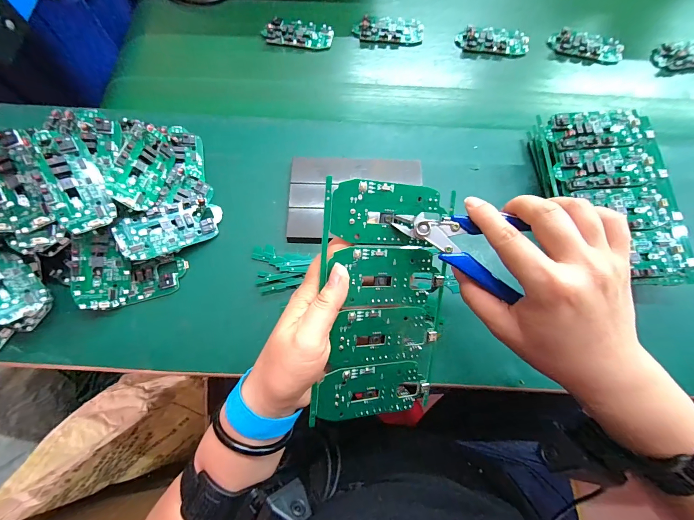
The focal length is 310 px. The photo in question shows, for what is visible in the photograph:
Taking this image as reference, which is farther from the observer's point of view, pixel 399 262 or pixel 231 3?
pixel 231 3

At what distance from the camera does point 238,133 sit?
38.0cm

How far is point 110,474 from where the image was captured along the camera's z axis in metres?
0.54

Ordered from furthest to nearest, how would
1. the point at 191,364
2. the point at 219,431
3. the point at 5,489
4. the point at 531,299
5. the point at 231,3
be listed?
the point at 231,3 > the point at 5,489 > the point at 191,364 > the point at 219,431 > the point at 531,299

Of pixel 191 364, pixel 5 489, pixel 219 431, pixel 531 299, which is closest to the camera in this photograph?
pixel 531 299

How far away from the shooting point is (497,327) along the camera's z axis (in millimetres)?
217

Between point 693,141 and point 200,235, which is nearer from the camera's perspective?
point 200,235

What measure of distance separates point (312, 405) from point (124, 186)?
0.26m

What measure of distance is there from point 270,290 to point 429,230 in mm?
175

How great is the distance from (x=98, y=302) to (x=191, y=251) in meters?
0.09

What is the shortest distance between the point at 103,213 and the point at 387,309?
26.8 cm

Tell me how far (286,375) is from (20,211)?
0.28 metres

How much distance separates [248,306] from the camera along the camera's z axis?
0.32m

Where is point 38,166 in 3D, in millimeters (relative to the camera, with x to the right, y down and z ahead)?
(-267, -81, 272)

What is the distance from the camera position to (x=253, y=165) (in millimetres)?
371

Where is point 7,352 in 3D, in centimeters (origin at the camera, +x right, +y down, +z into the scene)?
(-32.2, 8.8, 29.8)

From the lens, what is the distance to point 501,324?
21.5cm

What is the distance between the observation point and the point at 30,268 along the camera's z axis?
30.2cm

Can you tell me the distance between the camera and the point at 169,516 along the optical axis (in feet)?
0.79

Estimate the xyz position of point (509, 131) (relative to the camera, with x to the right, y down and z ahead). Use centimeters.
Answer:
(19.8, -15.7, 38.4)

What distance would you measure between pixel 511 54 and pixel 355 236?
1.312ft

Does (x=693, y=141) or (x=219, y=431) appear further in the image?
(x=693, y=141)

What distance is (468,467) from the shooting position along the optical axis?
36.7 cm
